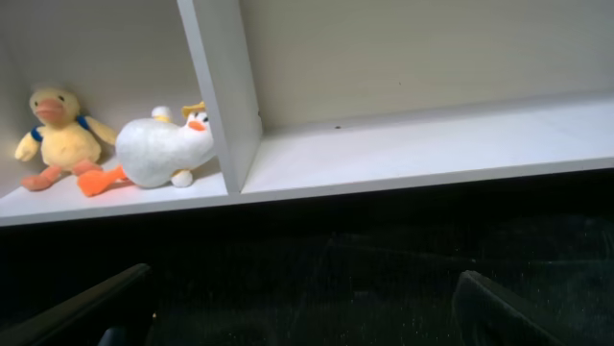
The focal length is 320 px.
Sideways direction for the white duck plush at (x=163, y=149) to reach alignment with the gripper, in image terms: right.
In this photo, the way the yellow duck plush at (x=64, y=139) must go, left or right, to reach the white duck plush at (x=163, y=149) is right.
